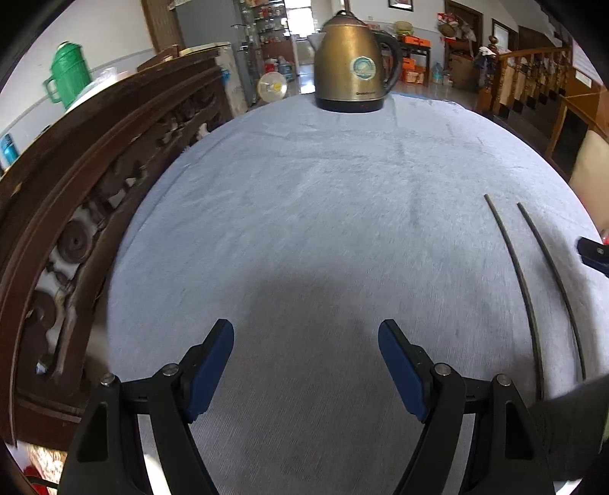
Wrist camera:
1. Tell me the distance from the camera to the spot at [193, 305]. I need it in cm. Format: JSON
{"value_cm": 19.1}
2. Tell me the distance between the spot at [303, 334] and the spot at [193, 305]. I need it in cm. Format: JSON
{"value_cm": 10.2}
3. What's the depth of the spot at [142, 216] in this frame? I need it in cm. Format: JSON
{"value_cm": 28.5}
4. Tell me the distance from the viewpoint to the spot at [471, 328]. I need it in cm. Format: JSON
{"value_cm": 14.7}
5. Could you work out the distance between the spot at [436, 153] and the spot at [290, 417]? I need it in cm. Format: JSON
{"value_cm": 37.8}
